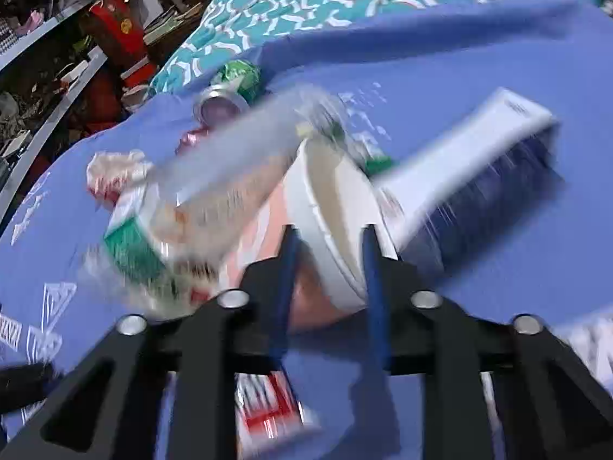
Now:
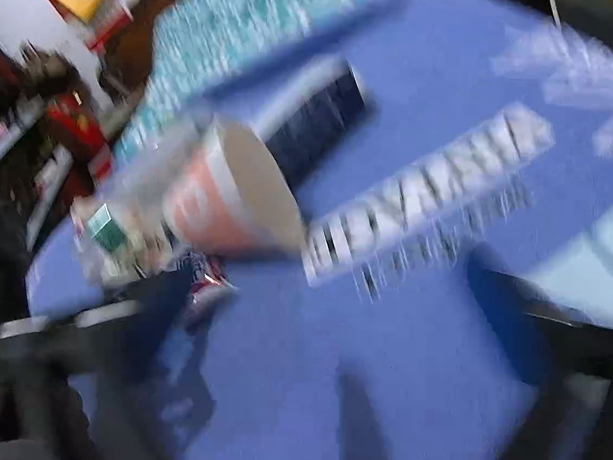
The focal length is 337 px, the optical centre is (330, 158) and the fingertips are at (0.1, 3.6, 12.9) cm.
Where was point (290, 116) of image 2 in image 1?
[481, 170]
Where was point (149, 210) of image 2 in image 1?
[208, 227]
